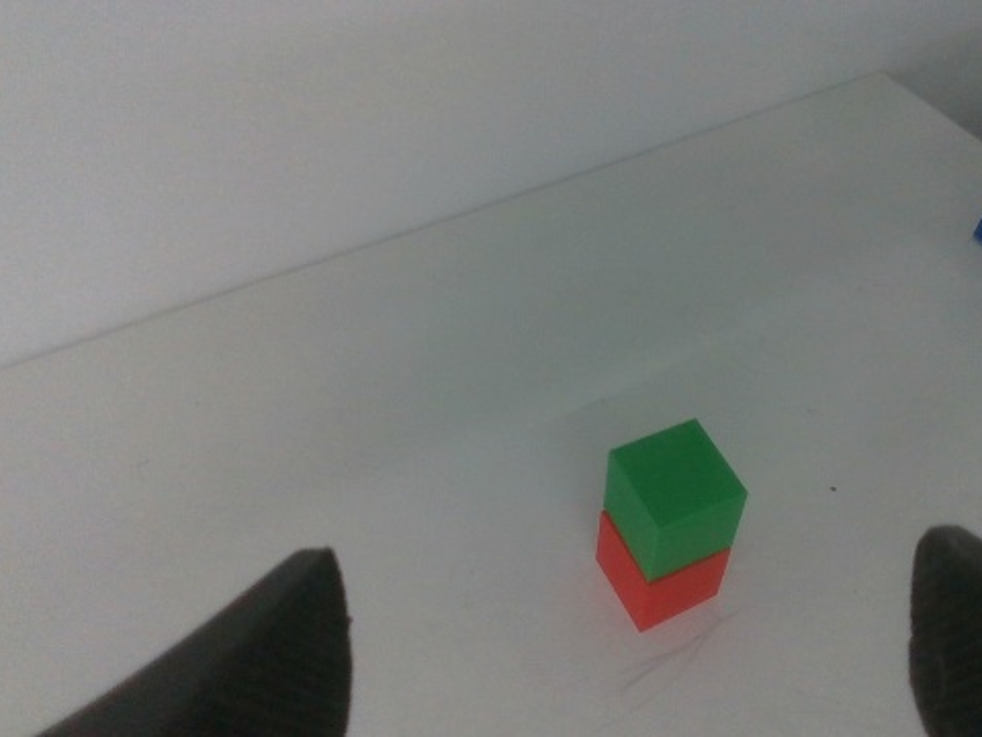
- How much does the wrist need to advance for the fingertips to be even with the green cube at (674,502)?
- 28.4 cm
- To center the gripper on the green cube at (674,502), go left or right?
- right
